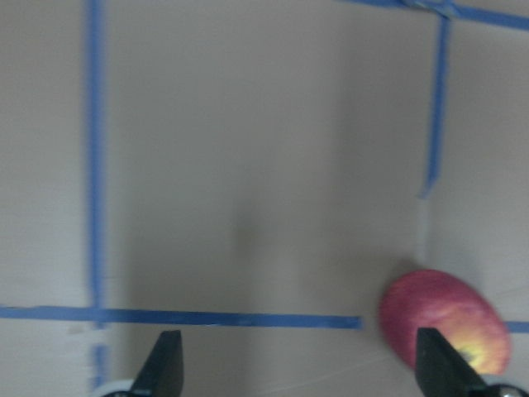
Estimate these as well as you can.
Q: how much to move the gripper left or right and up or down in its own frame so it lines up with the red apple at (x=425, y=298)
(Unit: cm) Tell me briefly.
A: Go 10.2 cm right and 2.7 cm down.
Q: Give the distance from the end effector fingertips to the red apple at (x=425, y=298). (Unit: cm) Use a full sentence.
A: The Euclidean distance from the gripper fingertips to the red apple at (x=425, y=298) is 15.8 cm.
